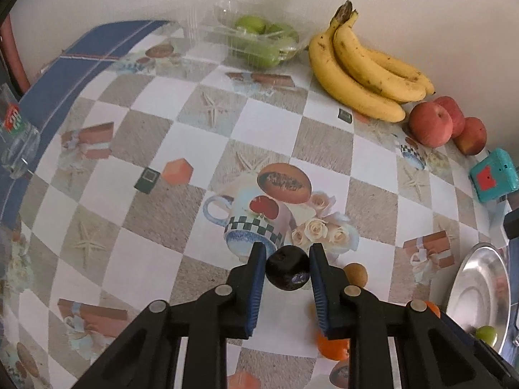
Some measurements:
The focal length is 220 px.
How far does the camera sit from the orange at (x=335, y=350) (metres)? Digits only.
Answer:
0.132
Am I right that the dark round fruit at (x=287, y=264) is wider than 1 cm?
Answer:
yes
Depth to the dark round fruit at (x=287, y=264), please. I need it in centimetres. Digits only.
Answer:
11.6
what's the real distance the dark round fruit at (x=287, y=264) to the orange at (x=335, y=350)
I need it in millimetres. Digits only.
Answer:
91
